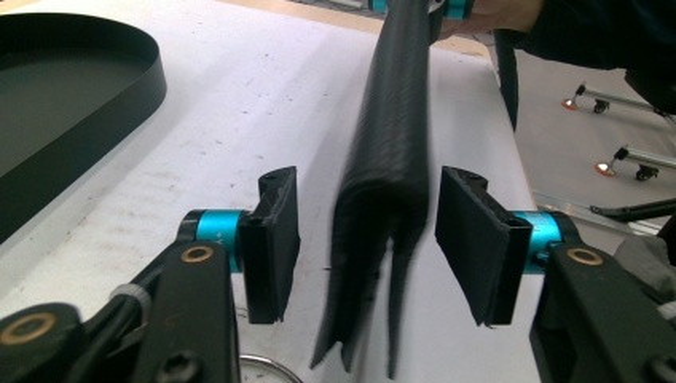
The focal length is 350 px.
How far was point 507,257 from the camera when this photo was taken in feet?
0.247

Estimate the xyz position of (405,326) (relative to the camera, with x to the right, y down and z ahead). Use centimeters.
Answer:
(3.3, 6.5, 16.5)

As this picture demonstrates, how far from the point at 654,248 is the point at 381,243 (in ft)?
1.280

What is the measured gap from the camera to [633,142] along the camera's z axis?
1.769m

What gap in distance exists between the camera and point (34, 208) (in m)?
0.178

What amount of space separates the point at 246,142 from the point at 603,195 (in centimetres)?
166.1

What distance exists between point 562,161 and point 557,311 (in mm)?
1796

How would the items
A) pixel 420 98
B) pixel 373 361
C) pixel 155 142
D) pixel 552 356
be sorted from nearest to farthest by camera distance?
pixel 552 356 < pixel 420 98 < pixel 373 361 < pixel 155 142

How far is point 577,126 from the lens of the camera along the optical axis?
5.955ft

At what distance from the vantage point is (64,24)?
28.8 cm

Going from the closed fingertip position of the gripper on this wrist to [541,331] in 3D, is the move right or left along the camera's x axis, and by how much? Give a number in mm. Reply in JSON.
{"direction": "right", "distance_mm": 33}

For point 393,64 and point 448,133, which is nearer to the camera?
point 393,64

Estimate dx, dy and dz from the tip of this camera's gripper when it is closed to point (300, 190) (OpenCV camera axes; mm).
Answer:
(-33, -6, 107)

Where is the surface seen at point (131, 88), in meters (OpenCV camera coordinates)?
(-0.136, -0.067, 0.227)

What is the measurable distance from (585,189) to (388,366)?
1646 mm

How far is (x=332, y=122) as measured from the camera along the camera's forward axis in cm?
28.0

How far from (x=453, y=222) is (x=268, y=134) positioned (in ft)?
0.610

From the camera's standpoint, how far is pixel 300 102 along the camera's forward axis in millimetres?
294

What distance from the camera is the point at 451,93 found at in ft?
1.147

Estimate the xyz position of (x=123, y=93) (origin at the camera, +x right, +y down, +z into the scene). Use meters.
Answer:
(-0.137, -0.062, 0.220)

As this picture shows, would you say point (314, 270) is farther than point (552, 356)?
Yes

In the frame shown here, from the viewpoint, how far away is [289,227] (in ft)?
0.310

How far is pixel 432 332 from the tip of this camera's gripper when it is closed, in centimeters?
8.8

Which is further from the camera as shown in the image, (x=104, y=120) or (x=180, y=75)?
(x=180, y=75)

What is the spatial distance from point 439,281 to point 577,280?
130mm

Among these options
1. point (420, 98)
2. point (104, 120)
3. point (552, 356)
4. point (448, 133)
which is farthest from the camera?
point (448, 133)

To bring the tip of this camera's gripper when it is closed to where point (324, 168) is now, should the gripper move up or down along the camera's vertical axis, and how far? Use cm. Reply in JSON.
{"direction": "up", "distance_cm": 2.2}
